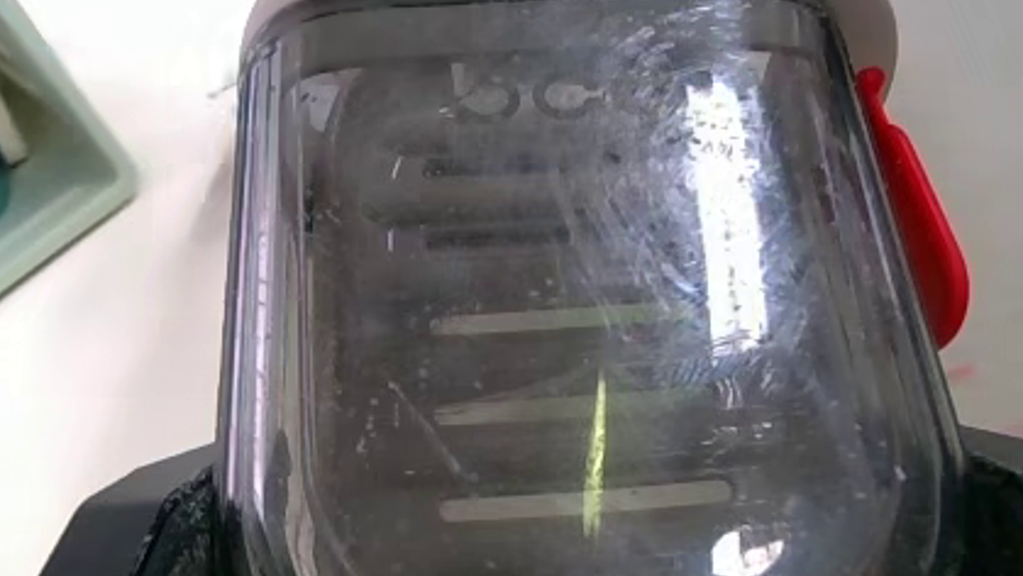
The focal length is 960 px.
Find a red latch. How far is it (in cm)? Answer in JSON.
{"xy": [931, 247], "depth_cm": 9.8}
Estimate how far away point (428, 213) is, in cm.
9.0
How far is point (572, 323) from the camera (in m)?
0.085
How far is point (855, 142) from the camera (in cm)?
9.3
